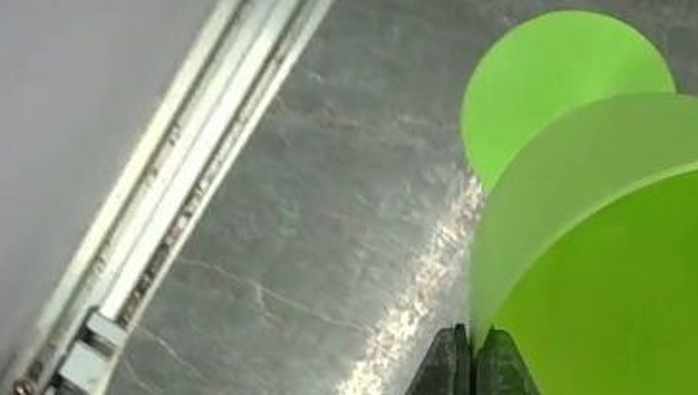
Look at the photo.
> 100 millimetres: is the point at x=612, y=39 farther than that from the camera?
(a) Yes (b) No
(a) Yes
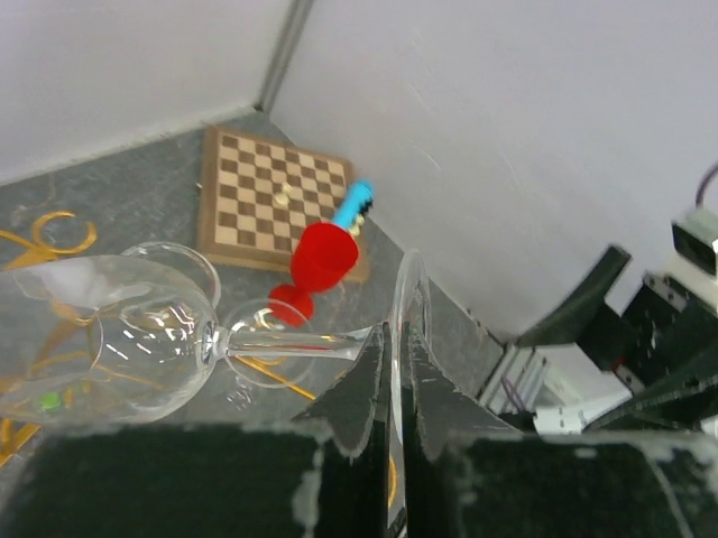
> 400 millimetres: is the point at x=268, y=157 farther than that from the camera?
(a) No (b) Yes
(b) Yes
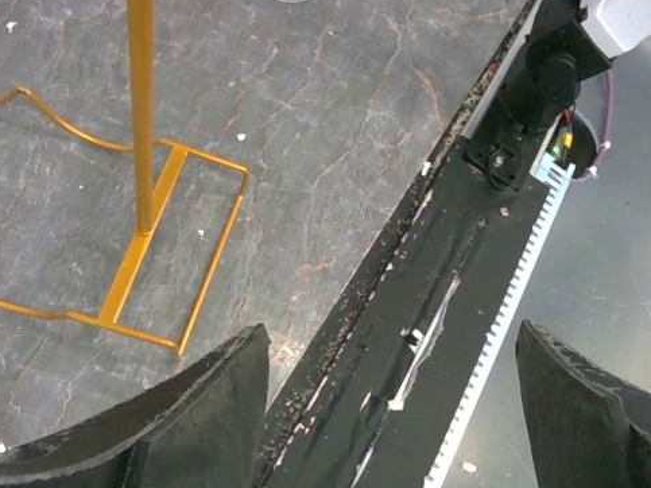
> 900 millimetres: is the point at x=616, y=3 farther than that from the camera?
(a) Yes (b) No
(b) No
